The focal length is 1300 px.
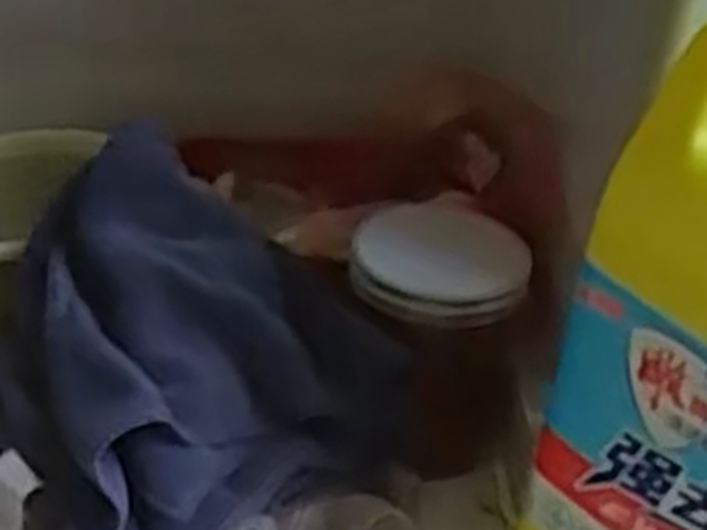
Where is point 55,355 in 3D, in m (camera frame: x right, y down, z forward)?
(-0.131, 0.040, 0.563)

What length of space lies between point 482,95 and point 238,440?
28.0cm

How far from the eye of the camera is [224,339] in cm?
59.2

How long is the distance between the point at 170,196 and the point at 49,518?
16.4cm

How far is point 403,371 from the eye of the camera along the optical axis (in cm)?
60.1

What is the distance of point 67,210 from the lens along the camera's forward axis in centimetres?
62.3

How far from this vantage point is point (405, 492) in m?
0.627

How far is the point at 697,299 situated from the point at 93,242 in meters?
0.279

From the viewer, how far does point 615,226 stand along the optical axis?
49.1 cm

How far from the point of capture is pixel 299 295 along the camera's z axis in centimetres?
62.6

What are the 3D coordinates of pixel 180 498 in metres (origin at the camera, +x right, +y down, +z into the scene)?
(-0.072, 0.098, 0.536)

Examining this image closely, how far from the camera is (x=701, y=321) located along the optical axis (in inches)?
18.31

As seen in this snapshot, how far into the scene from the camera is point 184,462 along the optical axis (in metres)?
0.540

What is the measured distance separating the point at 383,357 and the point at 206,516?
0.382 feet

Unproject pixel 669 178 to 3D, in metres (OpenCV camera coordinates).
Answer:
(0.111, -0.030, 0.476)

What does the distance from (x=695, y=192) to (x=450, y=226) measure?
18.2 cm

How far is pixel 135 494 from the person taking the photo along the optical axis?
530 mm

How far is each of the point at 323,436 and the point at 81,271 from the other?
138 millimetres
